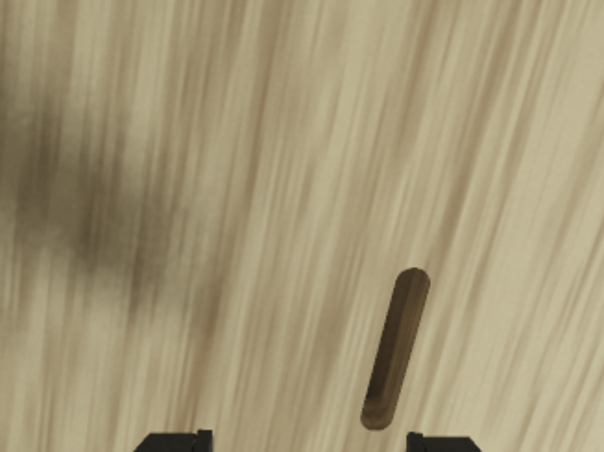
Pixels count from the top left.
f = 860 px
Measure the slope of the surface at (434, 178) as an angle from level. 0°.
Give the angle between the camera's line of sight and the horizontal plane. 70°.
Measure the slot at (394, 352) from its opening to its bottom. 1.1 cm.
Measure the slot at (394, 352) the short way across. 0.6 cm.
